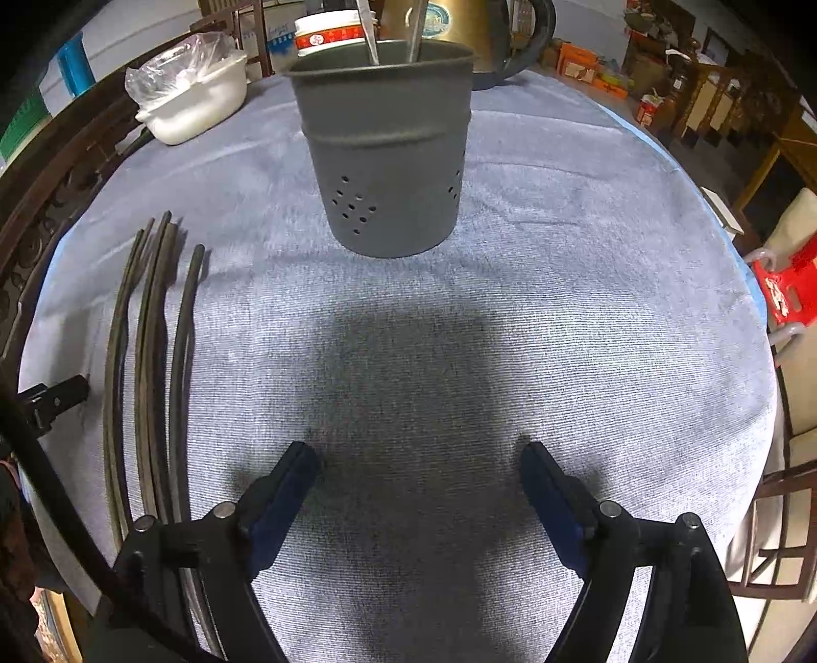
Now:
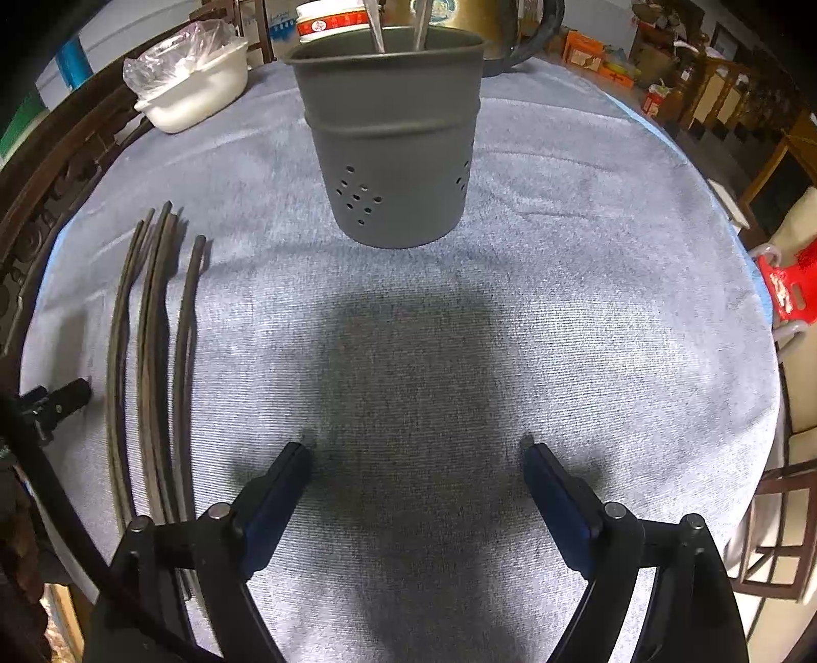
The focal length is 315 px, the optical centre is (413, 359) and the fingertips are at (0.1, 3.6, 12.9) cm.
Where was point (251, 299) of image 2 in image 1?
[249, 307]
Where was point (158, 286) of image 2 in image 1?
[157, 294]
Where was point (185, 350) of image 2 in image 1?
[183, 356]
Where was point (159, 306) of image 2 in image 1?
[158, 313]
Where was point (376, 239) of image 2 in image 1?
[371, 249]
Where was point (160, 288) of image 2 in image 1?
[159, 295]
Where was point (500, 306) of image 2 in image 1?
[493, 312]
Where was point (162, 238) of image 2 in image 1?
[161, 247]
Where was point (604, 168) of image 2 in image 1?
[596, 176]
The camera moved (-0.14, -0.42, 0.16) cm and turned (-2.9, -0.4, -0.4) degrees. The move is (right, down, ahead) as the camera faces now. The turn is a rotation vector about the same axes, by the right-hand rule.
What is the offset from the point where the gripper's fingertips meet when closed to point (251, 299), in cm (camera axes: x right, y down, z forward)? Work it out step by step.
In image 1: (249, 307)
Lens distortion: too large to triangulate
Depth by eye: about 14.2 cm
Right of the camera: about -8.2 cm
Down from the camera: about -3.1 cm
Offset = (right, down, depth) - fingertips = (-8.2, -3.1, 14.2) - (0.1, 3.6, 12.9) = (-8.3, -6.7, 1.3) cm
Would closing now pinch that exact spot? no
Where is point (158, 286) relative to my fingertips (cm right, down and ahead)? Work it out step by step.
In image 1: (157, 294)
Lens distortion: too large to triangulate
Depth by eye: about 13.9 cm
Right of the camera: about -15.4 cm
Down from the camera: about -4.4 cm
Offset = (right, down, depth) - fingertips = (-15.4, -4.4, 13.9) - (0.1, 3.6, 12.9) = (-15.5, -8.0, 1.0) cm
Would closing now pinch that exact spot? no
